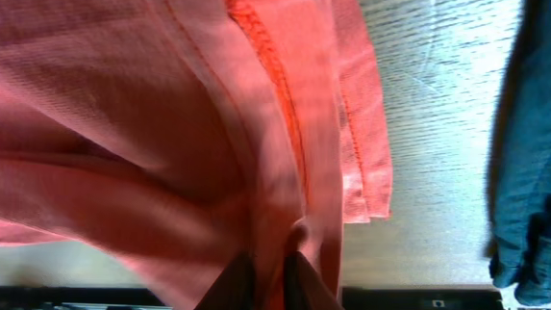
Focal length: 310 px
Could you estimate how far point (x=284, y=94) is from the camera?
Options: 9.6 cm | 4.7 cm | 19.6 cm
9.6 cm
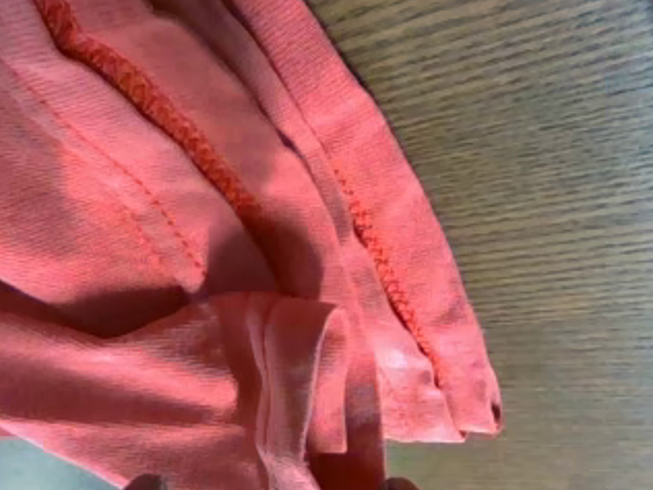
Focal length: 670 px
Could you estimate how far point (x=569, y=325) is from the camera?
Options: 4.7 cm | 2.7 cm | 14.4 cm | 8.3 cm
14.4 cm
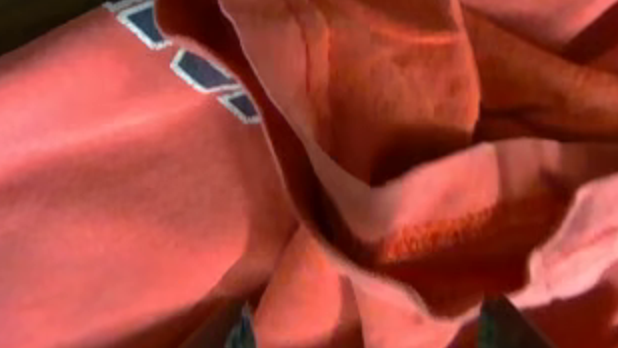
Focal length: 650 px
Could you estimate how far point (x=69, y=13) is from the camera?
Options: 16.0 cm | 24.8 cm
16.0 cm
